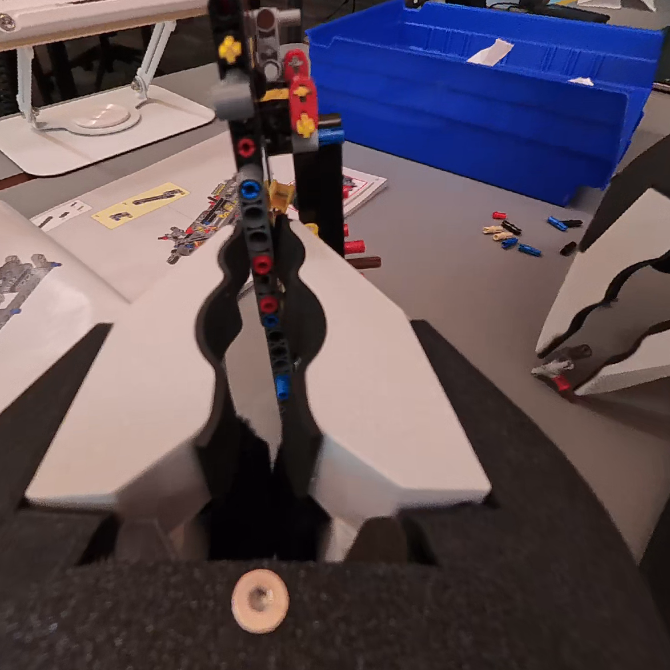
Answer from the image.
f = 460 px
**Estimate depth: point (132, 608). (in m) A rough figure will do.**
around 0.05 metres

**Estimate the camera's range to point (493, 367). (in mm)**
around 291 millimetres

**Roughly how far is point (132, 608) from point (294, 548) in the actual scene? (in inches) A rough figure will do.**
around 7 inches

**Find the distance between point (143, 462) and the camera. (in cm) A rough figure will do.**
around 7 centimetres

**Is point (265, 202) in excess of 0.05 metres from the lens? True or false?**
true

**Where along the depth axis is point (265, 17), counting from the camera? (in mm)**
around 103 millimetres

